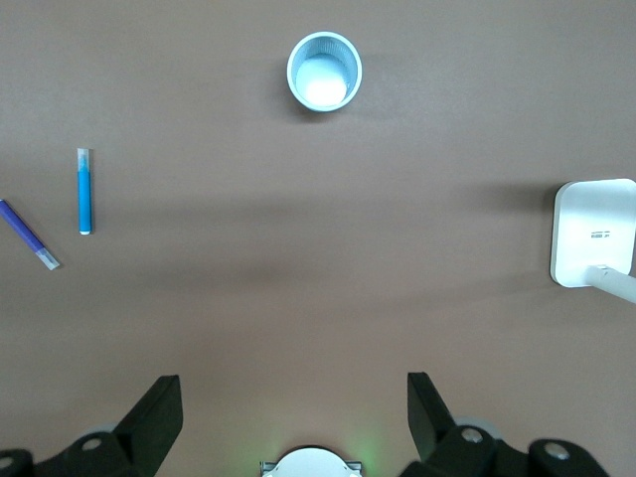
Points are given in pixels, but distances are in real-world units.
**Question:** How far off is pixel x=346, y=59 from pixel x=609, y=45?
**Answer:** About 37.6cm.

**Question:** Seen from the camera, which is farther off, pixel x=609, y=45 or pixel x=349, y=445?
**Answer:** Pixel x=349, y=445.

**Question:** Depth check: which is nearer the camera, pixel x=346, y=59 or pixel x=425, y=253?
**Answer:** Pixel x=346, y=59.

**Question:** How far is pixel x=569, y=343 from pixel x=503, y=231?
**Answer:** About 23.9cm.

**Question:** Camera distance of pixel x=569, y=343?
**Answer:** About 64.9cm.

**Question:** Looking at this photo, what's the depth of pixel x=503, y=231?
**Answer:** About 60.2cm.

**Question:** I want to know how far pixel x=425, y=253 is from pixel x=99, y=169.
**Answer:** About 51.9cm.

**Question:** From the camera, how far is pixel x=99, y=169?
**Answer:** About 57.9cm.

